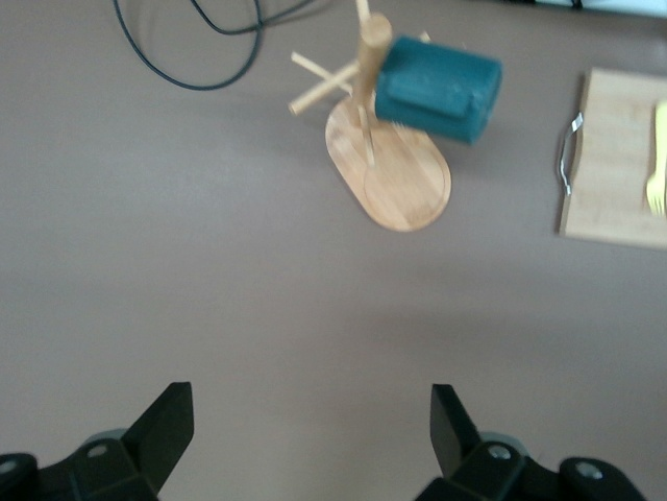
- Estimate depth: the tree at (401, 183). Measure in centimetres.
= 59.9
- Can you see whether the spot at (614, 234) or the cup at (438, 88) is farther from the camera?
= spot at (614, 234)
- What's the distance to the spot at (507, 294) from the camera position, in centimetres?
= 62.4
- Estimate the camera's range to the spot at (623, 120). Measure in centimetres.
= 58.5
